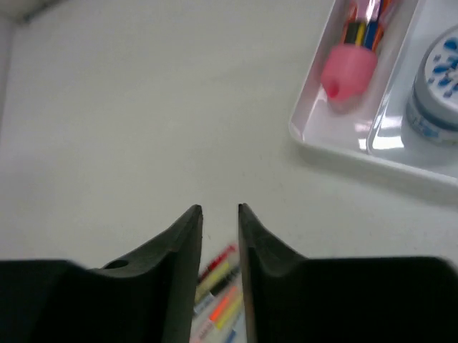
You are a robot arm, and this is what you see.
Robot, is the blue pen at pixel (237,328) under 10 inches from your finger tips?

yes

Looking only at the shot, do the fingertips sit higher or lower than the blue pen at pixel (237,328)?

higher

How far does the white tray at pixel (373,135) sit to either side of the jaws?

5.2 inches to the right

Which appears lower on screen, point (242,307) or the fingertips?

point (242,307)

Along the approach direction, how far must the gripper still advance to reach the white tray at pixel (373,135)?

about 4.1 inches

